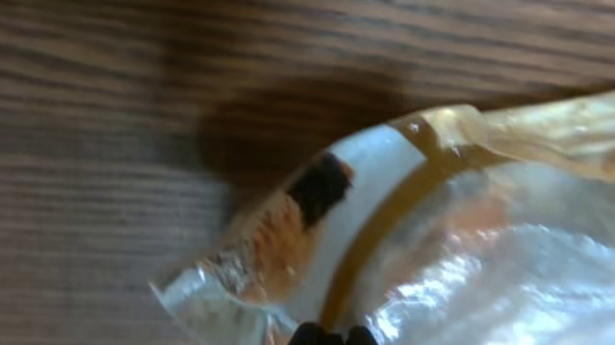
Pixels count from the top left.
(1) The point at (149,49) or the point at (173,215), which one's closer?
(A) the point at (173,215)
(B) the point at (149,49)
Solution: B
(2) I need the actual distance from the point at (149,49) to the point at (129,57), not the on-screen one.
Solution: 0.5 cm
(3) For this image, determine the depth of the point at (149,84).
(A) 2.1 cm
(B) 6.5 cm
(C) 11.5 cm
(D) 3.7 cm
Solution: C
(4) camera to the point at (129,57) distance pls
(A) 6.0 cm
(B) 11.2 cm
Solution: B
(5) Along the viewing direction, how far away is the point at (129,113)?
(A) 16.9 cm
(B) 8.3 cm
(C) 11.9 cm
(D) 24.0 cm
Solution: C
